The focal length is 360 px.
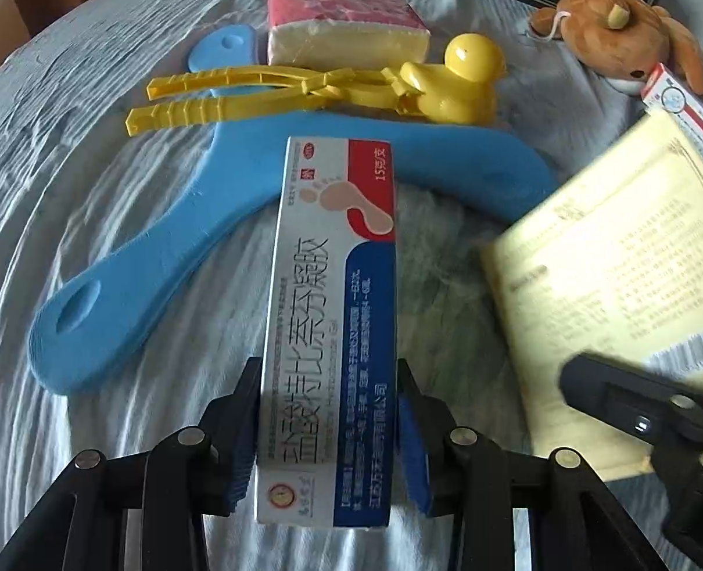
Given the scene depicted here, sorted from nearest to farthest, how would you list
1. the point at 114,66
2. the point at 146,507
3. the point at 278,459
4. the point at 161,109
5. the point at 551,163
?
the point at 146,507
the point at 278,459
the point at 161,109
the point at 551,163
the point at 114,66

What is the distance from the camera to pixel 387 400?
0.10 m

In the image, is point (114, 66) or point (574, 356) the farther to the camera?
point (114, 66)

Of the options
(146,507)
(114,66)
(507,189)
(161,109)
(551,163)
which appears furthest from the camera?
(114,66)

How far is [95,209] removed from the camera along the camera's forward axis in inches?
5.74

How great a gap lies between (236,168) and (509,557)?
16.5 cm

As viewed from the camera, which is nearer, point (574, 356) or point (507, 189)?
point (574, 356)

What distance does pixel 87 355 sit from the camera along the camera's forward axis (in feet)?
0.36

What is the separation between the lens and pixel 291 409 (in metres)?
0.10

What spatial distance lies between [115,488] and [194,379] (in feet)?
0.20

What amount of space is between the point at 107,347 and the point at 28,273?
79 mm

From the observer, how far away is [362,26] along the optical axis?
0.15m

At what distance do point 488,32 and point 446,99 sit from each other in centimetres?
17.9

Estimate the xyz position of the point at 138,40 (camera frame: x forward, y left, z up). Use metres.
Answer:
(0.220, 0.185, 0.217)

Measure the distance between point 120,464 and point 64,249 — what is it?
5.01 inches

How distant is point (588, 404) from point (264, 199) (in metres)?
0.14

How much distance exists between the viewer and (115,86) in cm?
19.1

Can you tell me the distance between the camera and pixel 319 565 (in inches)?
3.77

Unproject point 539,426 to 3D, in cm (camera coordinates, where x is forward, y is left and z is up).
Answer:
(11.4, -7.1, -5.3)

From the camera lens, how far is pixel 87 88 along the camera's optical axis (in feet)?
0.63

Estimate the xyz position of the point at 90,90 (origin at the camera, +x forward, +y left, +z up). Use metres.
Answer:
(0.190, 0.198, 0.149)

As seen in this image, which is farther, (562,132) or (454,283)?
(562,132)

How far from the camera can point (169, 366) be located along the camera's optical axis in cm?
12.0
